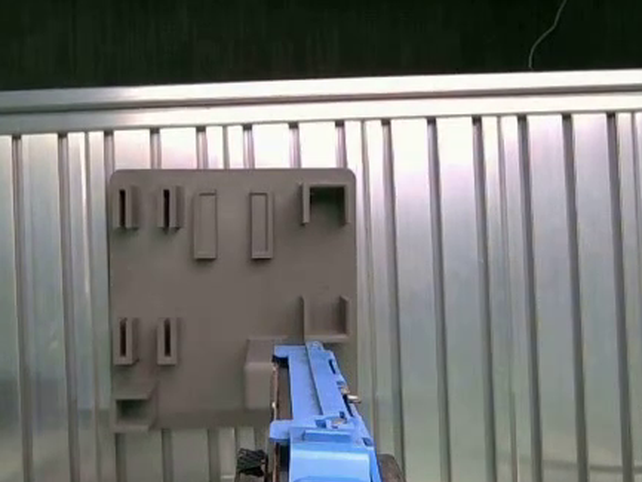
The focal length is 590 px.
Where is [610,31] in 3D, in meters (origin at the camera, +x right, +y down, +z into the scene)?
(0.669, -0.486, 1.387)

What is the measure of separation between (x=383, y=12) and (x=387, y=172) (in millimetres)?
944

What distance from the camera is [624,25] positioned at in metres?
1.392

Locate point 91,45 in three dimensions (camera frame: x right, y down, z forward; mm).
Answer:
(-517, -441, 1275)

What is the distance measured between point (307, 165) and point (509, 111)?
0.595 feet

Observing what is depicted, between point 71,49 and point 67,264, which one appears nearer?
point 67,264

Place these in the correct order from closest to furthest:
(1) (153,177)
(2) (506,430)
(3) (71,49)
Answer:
(1) (153,177)
(2) (506,430)
(3) (71,49)

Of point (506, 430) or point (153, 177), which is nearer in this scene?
point (153, 177)

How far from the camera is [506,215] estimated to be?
1.710 feet

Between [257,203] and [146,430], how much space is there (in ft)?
0.659

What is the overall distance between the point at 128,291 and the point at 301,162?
183 mm

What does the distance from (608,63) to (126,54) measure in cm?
110.6

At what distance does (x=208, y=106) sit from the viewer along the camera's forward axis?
0.498m

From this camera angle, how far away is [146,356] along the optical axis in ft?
1.577

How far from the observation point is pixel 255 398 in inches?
13.98

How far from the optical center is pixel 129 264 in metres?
0.482

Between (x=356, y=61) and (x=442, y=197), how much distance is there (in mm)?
889

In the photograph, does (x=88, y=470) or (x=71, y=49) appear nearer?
(x=88, y=470)

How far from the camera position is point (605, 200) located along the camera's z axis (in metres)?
0.529

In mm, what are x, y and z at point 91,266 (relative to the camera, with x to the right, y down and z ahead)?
(-196, 22, 488)

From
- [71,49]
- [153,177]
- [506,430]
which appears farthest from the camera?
[71,49]

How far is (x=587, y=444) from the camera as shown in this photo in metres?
0.530

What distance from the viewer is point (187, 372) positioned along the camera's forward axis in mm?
486
